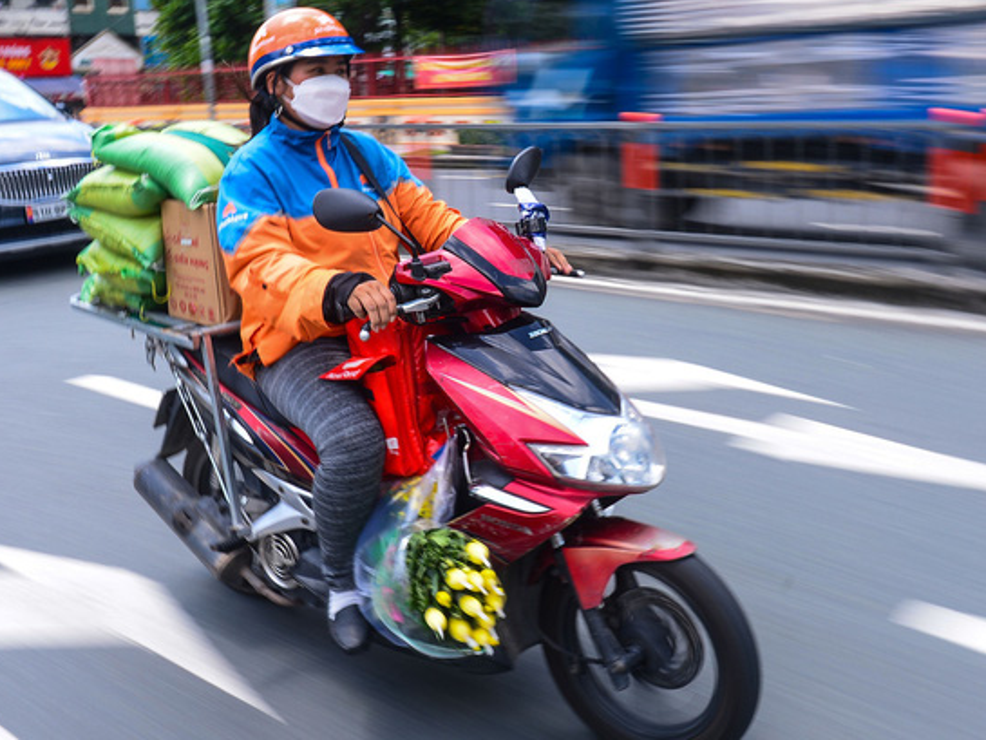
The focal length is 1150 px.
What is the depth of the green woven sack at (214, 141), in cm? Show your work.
Edges: (164, 127), (228, 161)
Real size ≈ 21.9 cm
Apparent size = √((228 − 164)² + (161 − 127)²) = 72 px
Depth = focal length × real size / apparent size = 1150 × 21.9 / 72 = 349.8 cm
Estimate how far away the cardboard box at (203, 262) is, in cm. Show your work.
Edges: (202, 205), (211, 325)
Real size ≈ 34.7 cm
Apparent size = √((211 − 202)² + (325 − 205)²) = 120 px
Depth = focal length × real size / apparent size = 1150 × 34.7 / 120 = 332.5 cm
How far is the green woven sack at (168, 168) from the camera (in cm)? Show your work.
Edges: (107, 142), (215, 197)
Real size ≈ 35.0 cm
Apparent size = √((215 − 107)² + (197 − 142)²) = 121 px
Depth = focal length × real size / apparent size = 1150 × 35.0 / 121 = 332.6 cm
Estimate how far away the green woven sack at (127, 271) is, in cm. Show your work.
Edges: (77, 255), (166, 297)
Real size ≈ 29.9 cm
Apparent size = √((166 − 77)² + (297 − 255)²) = 98 px
Depth = focal length × real size / apparent size = 1150 × 29.9 / 98 = 350.9 cm
